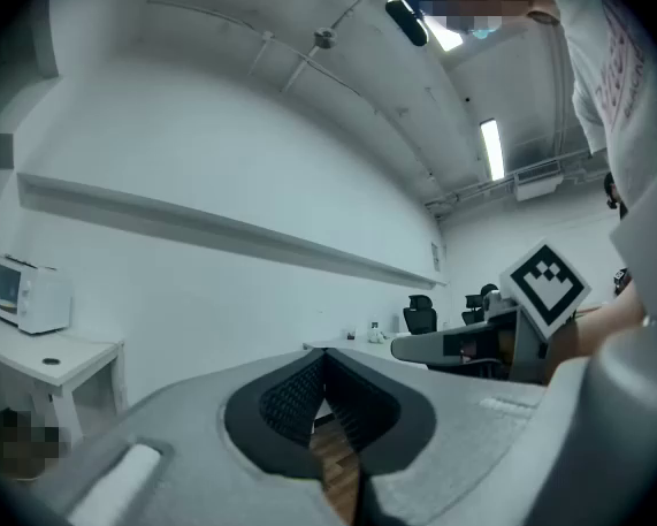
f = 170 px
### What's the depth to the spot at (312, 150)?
approx. 145.6 cm

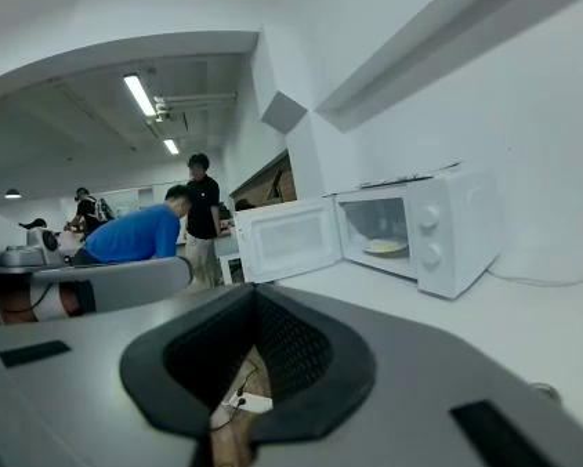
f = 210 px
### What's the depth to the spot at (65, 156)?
approx. 347.0 cm

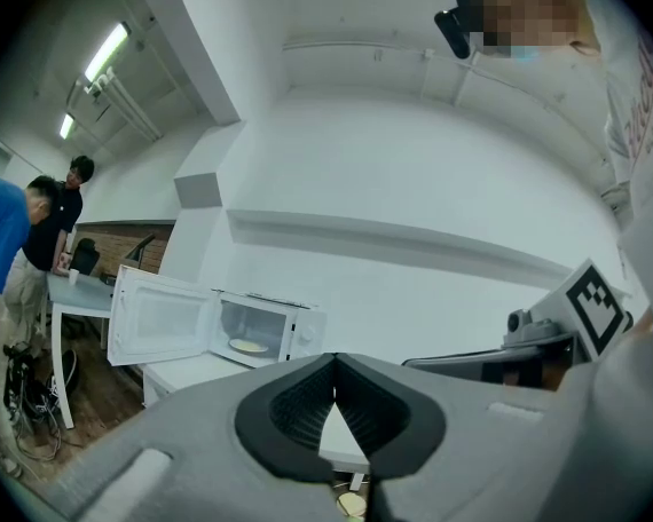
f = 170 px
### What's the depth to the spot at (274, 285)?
approx. 96.9 cm

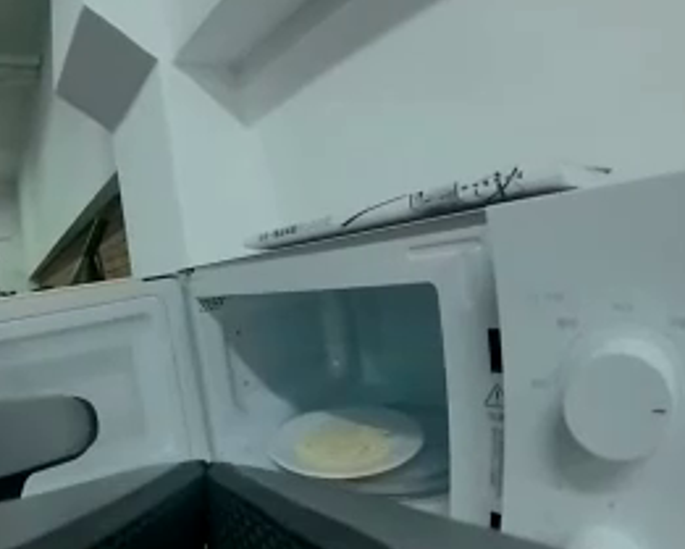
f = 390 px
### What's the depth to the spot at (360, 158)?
approx. 67.8 cm

